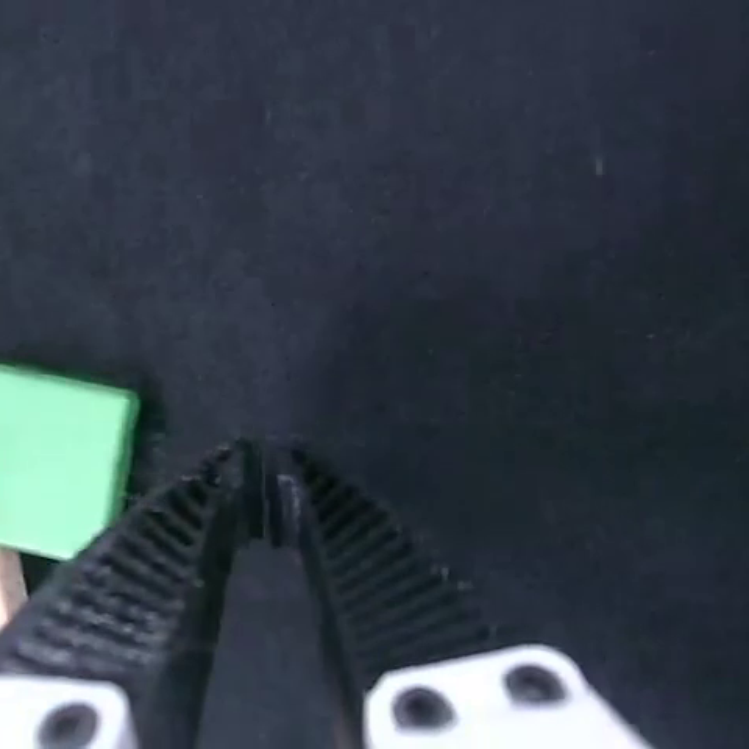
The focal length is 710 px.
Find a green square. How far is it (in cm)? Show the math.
Pixel: (39, 445)
Endpoints: (21, 549), (51, 375)
Size in pixels = √((51 - 21)² + (549 - 375)²) = 177 px
Real size ≈ 3.6 cm
Depth = focal length · real size / size in pixels = 710 · 3.6 / 177 = 14.4 cm
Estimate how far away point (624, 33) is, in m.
0.134
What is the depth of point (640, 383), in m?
0.138
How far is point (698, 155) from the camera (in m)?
0.134
